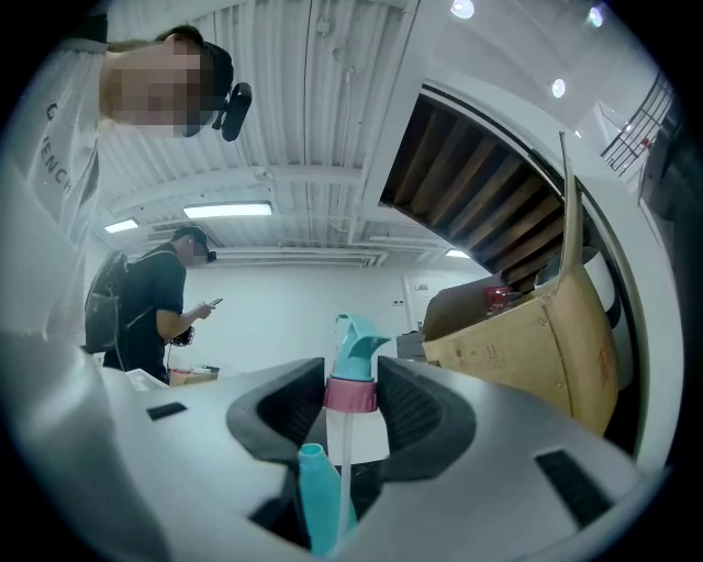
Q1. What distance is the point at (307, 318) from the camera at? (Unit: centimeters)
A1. about 248.8 centimeters

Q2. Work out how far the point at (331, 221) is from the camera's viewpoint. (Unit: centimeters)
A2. about 238.7 centimeters

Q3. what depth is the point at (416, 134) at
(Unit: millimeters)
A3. about 1208 millimeters

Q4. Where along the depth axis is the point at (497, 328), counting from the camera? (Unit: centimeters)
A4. about 28.0 centimeters

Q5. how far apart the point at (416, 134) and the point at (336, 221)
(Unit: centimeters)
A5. about 154.3 centimeters

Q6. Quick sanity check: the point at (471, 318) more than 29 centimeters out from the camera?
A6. yes

